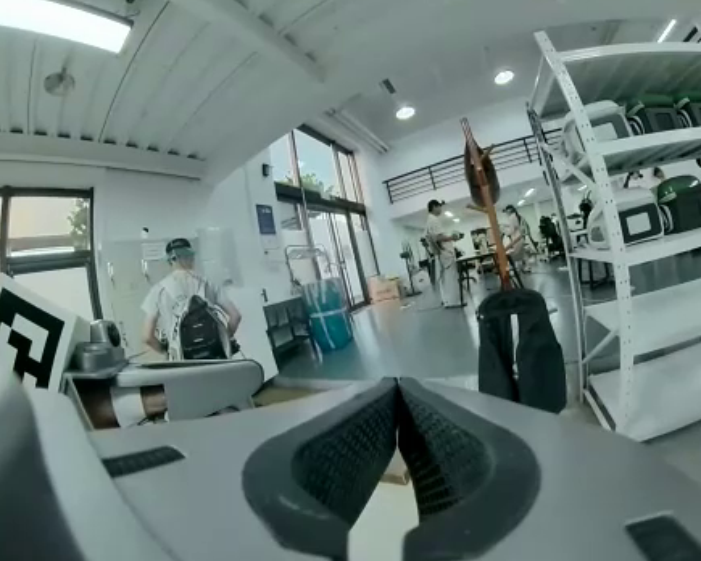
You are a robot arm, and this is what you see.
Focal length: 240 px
Query: Which is nearer to us in this shot, pixel (411, 171) or pixel (384, 92)?
Result: pixel (384, 92)
Query: how far away is pixel (398, 107) from the camera in this shot
Result: 538 cm
Query: Tell me how far into the scene pixel (347, 232) sits, measured from the camera.
Result: 579 cm
Query: camera to pixel (282, 311) distance pls
Result: 349 cm
